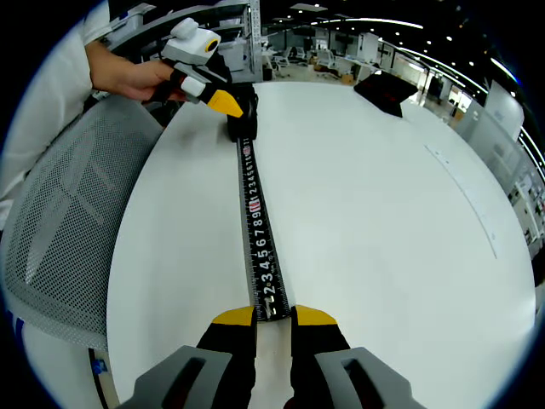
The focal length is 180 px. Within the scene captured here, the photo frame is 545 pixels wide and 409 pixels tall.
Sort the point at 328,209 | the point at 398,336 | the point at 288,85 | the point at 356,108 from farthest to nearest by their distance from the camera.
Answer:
1. the point at 288,85
2. the point at 356,108
3. the point at 328,209
4. the point at 398,336

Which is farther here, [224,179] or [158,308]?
[224,179]

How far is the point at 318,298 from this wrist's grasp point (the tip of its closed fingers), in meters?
0.032

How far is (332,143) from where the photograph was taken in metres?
0.251

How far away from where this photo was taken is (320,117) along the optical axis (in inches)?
12.07

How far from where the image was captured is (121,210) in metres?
0.205

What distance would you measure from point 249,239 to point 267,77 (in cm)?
399.9

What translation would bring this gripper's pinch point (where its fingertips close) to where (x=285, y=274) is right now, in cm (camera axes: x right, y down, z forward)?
(0.5, -1.4, 1.9)

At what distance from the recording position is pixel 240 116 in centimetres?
22.1

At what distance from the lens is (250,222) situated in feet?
0.541

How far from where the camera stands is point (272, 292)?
0.391ft

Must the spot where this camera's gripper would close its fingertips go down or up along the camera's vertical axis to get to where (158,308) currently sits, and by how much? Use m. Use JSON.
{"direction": "down", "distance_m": 0.021}

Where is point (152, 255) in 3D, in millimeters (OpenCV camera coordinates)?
(-126, 39, 151)

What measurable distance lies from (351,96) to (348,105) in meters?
0.100

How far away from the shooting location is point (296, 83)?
0.468m

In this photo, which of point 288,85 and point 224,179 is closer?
point 224,179

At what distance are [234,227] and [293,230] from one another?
0.056 metres

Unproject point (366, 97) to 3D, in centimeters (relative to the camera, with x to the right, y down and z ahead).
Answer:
(28.5, -37.1, 41.8)

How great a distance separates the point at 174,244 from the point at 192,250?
0.022 metres

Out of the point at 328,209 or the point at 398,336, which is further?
the point at 328,209

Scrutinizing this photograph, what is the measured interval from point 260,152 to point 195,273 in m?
0.173

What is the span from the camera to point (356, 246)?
157 mm

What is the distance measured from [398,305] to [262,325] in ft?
0.404

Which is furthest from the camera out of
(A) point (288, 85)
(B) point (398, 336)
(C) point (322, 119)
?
(A) point (288, 85)

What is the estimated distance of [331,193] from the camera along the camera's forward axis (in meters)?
0.193

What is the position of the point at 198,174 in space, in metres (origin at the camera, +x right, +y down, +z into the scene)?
(-0.098, -0.055, 0.214)

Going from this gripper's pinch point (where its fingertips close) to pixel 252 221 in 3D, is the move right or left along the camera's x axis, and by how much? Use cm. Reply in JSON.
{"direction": "left", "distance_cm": 2.5}
